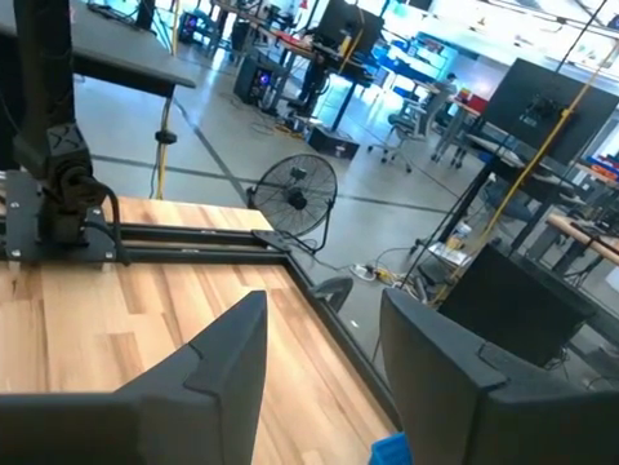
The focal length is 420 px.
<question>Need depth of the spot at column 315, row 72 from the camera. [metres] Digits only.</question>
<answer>4.79</answer>
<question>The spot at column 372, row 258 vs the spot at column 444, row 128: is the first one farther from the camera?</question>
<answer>no</answer>
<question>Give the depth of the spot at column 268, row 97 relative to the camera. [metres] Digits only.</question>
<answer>5.00</answer>
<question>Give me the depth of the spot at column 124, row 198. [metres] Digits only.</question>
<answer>0.72</answer>
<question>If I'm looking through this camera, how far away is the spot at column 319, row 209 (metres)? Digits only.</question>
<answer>2.55</answer>
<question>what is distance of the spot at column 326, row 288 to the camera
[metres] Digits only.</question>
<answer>0.70</answer>
